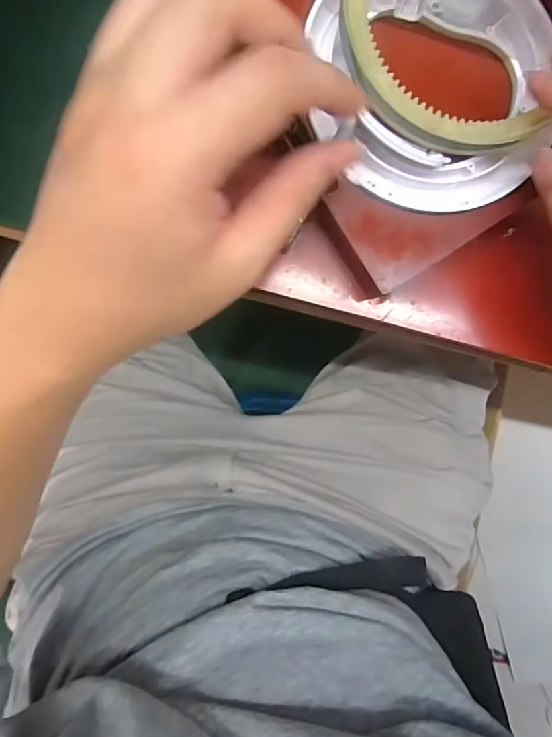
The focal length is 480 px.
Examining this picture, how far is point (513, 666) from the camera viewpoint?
0.693 metres

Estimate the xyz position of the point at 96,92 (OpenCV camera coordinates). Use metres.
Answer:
(-0.057, -0.087, 0.149)

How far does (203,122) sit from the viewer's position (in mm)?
143

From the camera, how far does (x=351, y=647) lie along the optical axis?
0.339m

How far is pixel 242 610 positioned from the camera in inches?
13.37

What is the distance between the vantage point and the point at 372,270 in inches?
9.16

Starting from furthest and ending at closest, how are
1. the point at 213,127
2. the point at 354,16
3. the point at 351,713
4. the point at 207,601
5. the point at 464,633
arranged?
the point at 464,633 > the point at 207,601 > the point at 351,713 > the point at 354,16 > the point at 213,127

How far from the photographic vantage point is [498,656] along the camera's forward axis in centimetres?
70.8

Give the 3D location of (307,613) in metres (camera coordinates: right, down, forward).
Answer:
(0.022, 0.164, 0.344)

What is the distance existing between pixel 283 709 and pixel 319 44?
37.1cm

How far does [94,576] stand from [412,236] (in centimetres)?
37.6

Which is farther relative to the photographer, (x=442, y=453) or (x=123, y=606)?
(x=442, y=453)

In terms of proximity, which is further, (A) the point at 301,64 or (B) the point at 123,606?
(B) the point at 123,606

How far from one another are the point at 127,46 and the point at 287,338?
84.1 centimetres

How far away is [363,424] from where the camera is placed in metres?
0.491

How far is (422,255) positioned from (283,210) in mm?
86

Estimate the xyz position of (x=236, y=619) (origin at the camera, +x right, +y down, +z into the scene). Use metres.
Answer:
(-0.025, 0.162, 0.336)

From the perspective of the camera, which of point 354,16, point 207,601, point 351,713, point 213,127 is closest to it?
point 213,127

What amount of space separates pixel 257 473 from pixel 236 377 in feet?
1.824

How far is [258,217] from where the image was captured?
0.180 m

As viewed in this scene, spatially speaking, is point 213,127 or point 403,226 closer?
point 213,127

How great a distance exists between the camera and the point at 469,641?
461mm

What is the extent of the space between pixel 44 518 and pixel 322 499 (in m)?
0.269
